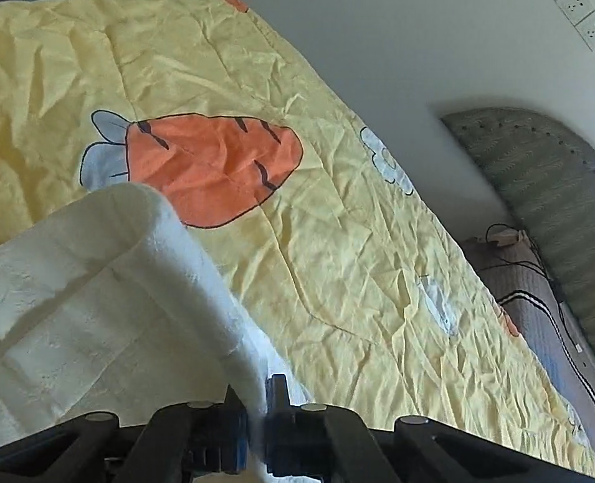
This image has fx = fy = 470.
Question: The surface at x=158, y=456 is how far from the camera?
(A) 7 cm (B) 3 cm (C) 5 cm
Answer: A

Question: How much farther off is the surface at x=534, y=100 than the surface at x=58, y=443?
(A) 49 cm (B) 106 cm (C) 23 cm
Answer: B

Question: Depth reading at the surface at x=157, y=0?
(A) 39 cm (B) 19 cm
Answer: A

